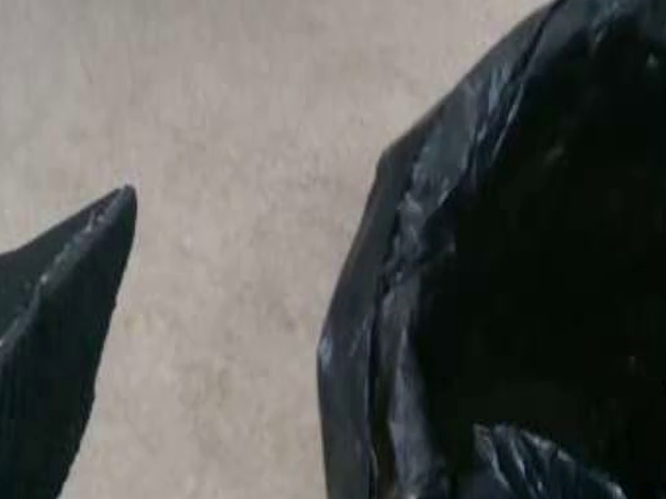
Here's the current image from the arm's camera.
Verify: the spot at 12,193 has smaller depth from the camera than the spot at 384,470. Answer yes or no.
no
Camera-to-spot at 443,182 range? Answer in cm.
About 20.7 cm from the camera.
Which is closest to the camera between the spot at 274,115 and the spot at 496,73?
The spot at 496,73 sits closer.
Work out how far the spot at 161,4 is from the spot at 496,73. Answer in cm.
The distance is about 44.3 cm.
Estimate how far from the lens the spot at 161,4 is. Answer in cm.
It's roughly 58.9 cm from the lens.
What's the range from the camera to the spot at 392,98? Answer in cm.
I'd estimate 56.1 cm.
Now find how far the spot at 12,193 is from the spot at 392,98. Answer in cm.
It comes to 31.5 cm.
